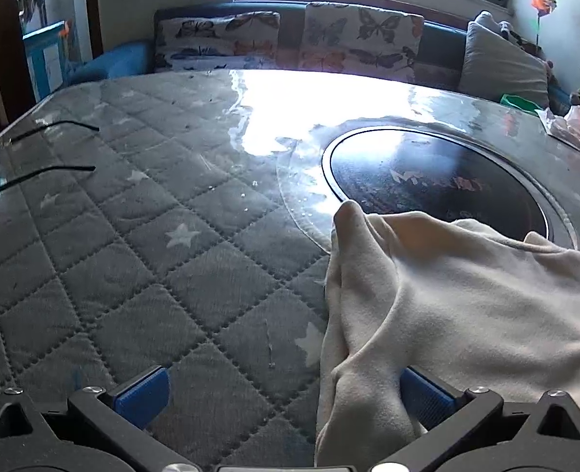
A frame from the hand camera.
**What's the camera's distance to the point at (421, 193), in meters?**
0.303 meters

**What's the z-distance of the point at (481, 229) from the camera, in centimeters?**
24.8 centimeters

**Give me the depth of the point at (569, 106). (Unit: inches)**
57.5 inches

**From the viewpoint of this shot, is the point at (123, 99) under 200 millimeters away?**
nope

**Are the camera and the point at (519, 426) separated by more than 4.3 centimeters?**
yep

